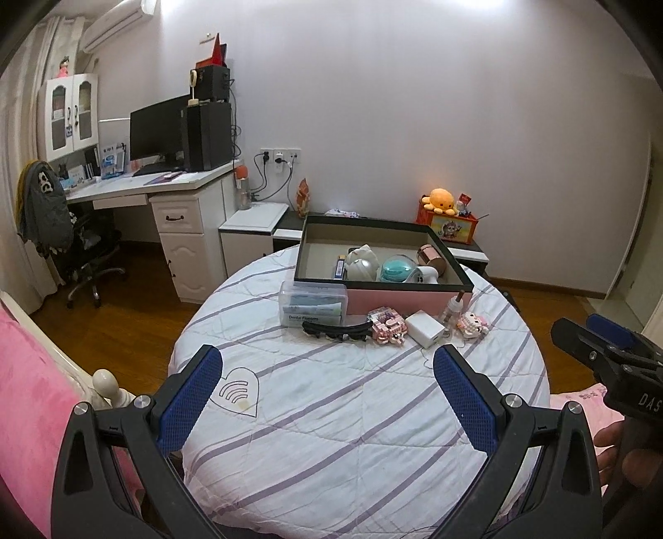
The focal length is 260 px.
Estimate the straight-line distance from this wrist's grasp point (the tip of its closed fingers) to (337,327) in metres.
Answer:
0.203

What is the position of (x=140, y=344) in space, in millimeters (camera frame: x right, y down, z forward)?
(-989, 385, 1068)

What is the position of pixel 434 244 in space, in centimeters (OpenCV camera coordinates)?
(23.3, -6.2, 50.5)

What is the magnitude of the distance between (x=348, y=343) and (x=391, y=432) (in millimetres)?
132

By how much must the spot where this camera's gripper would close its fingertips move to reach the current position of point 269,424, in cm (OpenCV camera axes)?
(-5.7, 12.0, 9.3)

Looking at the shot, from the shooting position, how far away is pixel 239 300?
380 millimetres

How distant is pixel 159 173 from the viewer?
3.913ft

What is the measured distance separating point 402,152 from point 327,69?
2.110 ft

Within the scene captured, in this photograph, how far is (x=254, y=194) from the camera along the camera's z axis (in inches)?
59.55

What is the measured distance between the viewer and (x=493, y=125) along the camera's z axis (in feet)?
3.610

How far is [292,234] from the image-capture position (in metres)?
1.279

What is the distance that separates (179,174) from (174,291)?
75.4cm

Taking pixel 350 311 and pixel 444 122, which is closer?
pixel 350 311

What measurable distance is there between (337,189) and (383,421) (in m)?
1.395

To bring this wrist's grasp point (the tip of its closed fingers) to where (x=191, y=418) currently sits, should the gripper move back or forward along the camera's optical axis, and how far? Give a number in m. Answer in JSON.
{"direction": "back", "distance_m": 0.058}

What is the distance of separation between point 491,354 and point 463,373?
303mm

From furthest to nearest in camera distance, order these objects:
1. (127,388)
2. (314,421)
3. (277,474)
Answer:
(127,388), (314,421), (277,474)

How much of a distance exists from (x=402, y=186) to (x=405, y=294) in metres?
1.238

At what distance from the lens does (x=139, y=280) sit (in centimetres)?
149.1

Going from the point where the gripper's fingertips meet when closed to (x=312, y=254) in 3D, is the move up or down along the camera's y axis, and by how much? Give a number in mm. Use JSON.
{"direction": "up", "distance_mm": 72}

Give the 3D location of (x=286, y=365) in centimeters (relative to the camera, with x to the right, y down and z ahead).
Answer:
(-4.6, 11.1, 28.9)

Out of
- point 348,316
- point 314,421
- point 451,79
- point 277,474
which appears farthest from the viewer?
point 451,79

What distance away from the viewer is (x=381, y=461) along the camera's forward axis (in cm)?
19.4

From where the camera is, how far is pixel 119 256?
173.9 cm

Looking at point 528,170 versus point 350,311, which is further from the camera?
point 528,170

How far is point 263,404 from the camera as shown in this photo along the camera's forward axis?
0.795 ft

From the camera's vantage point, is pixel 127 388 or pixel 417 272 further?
pixel 127 388
